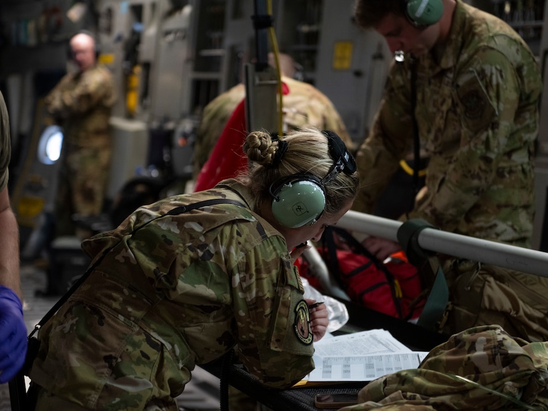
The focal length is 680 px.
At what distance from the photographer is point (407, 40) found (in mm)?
2239

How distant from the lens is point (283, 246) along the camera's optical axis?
56.1 inches

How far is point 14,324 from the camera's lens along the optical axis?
1.32m

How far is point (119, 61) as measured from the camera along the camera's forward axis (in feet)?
23.2

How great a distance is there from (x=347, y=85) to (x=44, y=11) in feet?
13.4

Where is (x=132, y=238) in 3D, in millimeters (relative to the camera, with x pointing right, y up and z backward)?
(-293, -67, -1401)

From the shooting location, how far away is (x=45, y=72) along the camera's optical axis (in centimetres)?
696

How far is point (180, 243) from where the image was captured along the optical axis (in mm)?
1358

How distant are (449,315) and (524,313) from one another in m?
0.21

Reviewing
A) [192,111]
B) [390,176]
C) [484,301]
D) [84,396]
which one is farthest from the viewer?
[192,111]

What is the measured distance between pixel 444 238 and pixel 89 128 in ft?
16.8

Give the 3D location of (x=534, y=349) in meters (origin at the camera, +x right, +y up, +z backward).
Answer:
(0.51, -0.28, -1.33)

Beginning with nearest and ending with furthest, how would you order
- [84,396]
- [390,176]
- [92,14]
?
[84,396] < [390,176] < [92,14]

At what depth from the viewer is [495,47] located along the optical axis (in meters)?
2.07

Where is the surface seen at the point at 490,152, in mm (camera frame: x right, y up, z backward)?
(652, 160, -2060)

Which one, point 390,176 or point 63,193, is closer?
point 390,176

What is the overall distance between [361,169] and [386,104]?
27cm

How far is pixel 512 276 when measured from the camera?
200 centimetres

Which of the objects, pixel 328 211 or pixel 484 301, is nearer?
pixel 328 211

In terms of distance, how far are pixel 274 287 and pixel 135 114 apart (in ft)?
18.9

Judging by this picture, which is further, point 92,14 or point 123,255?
point 92,14

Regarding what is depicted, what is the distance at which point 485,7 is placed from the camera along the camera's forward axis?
359 cm

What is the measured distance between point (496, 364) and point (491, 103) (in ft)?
3.29
